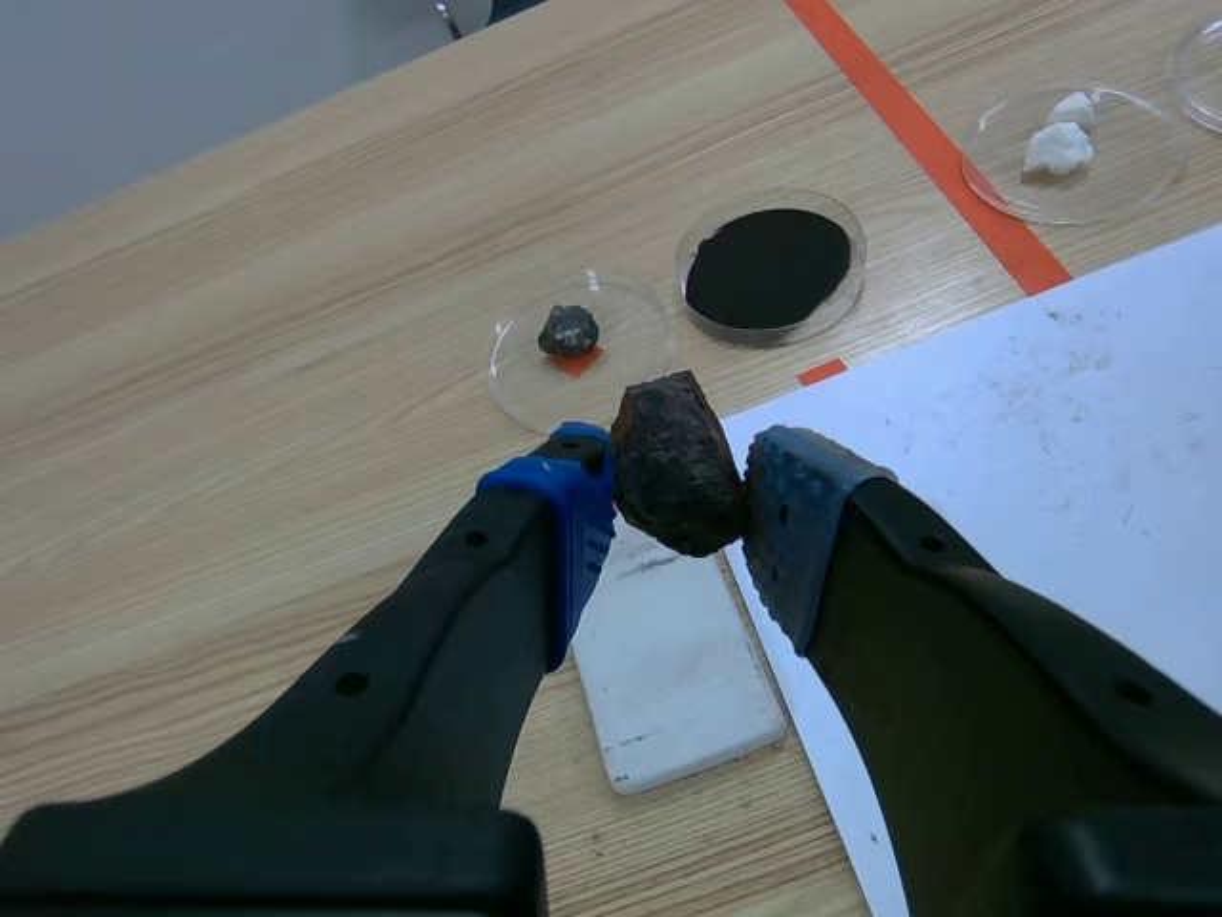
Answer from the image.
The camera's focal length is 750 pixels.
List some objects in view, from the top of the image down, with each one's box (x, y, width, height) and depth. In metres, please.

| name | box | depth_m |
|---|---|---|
| clear petri dish | [962, 84, 224, 140] | 0.339 |
| white rock | [1046, 92, 50, 40] | 0.345 |
| white rock | [1023, 122, 71, 54] | 0.335 |
| black powder | [685, 208, 167, 121] | 0.360 |
| white paper sheet | [726, 227, 496, 690] | 0.283 |
| clear petri dish | [489, 269, 185, 165] | 0.360 |
| dark gray rock | [538, 306, 62, 51] | 0.350 |

